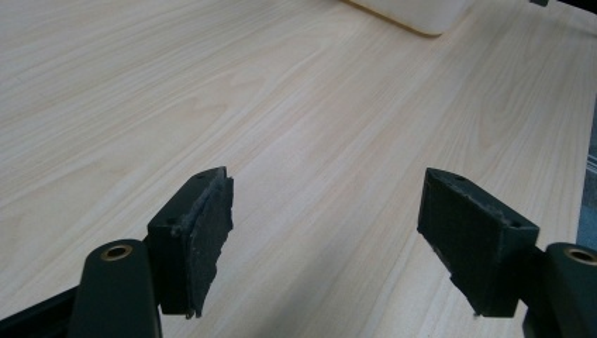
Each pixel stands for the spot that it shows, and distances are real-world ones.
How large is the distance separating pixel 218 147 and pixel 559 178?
0.240 meters

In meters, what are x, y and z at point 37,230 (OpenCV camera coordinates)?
(-0.134, 0.031, 0.156)

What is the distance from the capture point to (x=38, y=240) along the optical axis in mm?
153

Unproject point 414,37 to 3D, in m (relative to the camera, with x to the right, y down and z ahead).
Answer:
(0.118, -0.135, 0.311)

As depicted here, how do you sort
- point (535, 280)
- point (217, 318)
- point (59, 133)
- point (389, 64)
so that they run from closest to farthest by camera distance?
point (535, 280) < point (217, 318) < point (59, 133) < point (389, 64)

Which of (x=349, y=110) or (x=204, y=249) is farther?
(x=349, y=110)

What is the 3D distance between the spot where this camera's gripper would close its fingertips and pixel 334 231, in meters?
0.067

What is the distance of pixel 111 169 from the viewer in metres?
0.181

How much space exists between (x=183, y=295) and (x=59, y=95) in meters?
0.217

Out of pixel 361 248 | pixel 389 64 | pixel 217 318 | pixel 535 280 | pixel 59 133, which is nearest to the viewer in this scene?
pixel 535 280

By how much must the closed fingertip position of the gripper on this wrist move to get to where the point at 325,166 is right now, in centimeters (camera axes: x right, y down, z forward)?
(0.8, -0.9, 8.7)

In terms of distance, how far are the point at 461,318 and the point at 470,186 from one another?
0.102 m

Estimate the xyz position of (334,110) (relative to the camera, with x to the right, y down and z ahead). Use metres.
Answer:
(0.027, -0.045, 0.233)

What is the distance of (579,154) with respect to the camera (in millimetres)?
235

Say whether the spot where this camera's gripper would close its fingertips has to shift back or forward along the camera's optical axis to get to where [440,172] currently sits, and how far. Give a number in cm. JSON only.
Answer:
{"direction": "back", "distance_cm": 1.8}

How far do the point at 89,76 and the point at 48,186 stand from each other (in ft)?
0.320

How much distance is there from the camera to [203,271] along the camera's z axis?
75mm

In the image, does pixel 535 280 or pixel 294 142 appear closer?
pixel 535 280

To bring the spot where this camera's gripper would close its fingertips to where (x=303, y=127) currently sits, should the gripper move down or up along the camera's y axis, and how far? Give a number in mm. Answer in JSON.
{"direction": "up", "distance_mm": 37}

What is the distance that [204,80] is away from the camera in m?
0.237

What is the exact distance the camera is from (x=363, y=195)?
0.190m

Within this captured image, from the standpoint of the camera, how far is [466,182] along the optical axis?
0.088m

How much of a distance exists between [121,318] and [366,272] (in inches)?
5.27

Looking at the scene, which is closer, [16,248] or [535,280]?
[535,280]

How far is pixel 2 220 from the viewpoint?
157 mm

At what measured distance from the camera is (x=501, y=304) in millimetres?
72

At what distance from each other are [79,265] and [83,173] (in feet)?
0.185
